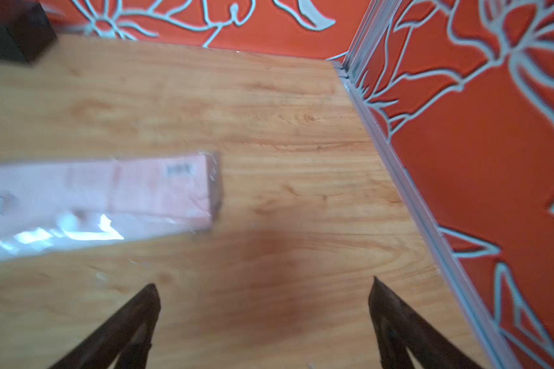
Please give the three-axis offset from the jaws to the black box @ [8, 31]. (Unit: millimeters) Leave out the unit. Use signs: + is right and down and forward.
Answer: -292, -110, 218
Align with the barcode @ [176, 169]: left or right?
Answer: left
How far does the arm still need to advance before the fingertips are even with the barcode @ [176, 169] in millimeters? Leave out the unit.
Answer: 143
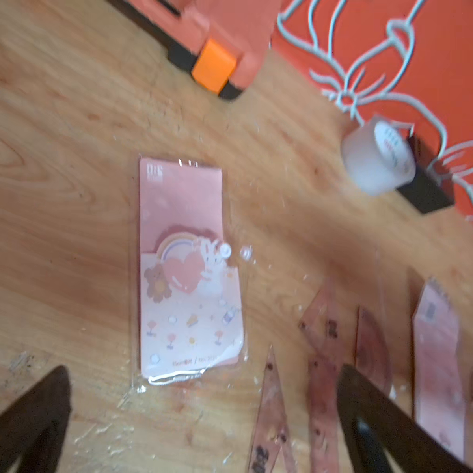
Please give the three-axis offset from the jaws to the tape roll @ [377, 156]. (Unit: millimeters) Leave out the unit. Count right and down and forward as positive.
Answer: 231, -10, 289
How far does the arm still need to advance before the fingertips are even with the pink ruler set pouch @ [190, 304] in millimeters? Leave out the unit.
Answer: 96
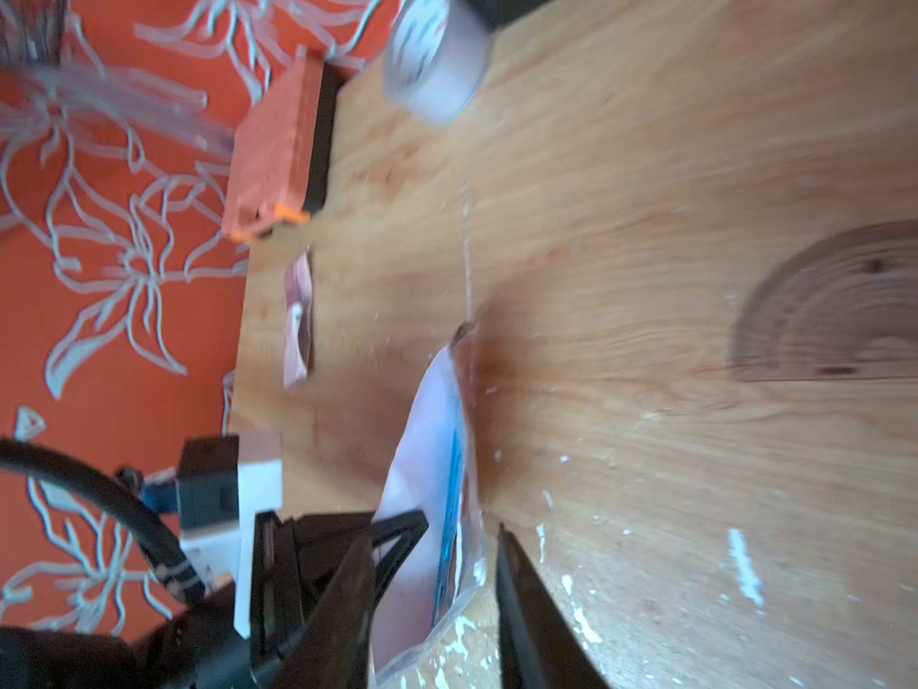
Please give the three-axis offset from the jaws to the brownish half-round protractor @ [882, 302]. (Unit: millimeters) Leave out the unit. Count right and down and forward as positive.
Answer: 175, -31, 80
